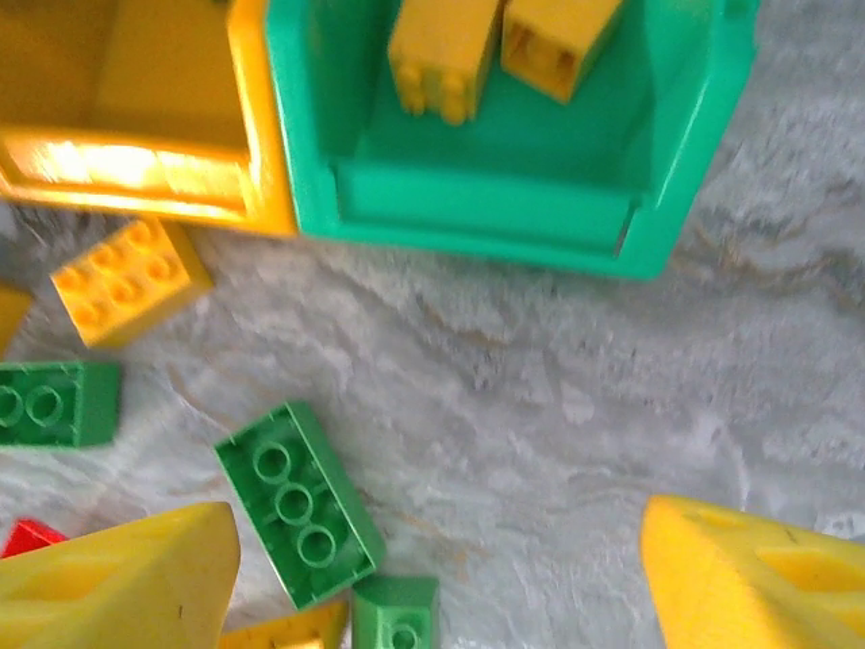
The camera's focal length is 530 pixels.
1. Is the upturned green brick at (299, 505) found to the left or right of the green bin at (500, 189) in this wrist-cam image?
Left.
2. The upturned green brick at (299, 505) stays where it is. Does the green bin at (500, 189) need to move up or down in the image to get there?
Down.
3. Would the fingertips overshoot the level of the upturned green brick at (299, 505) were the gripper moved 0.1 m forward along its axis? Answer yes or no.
Yes.
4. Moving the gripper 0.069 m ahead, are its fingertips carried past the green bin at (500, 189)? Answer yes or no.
No.
